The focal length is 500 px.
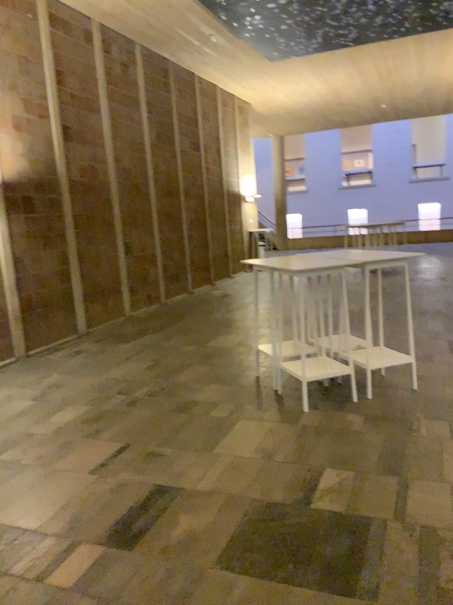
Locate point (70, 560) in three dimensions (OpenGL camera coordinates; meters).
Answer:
(-0.76, -1.29, -2.45)

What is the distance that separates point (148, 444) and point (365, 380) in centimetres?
207

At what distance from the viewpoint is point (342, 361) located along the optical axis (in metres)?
4.56

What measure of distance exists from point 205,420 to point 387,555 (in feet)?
6.39

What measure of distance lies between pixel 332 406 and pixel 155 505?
1836 millimetres

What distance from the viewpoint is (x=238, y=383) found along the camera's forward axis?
189 inches

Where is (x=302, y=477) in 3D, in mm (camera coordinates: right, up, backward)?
(466, -1104, -3051)

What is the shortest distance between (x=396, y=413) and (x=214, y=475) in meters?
1.60

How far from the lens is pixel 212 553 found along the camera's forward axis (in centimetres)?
242

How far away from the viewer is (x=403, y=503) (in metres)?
2.70

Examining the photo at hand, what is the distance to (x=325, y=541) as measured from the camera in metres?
2.45

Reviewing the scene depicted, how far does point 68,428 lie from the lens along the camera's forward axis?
4.07 m

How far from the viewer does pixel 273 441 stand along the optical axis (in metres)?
3.56

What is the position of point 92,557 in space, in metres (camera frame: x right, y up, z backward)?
(-0.65, -1.28, -2.45)

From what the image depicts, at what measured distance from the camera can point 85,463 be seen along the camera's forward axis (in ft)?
11.3

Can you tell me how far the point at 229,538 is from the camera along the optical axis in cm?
252
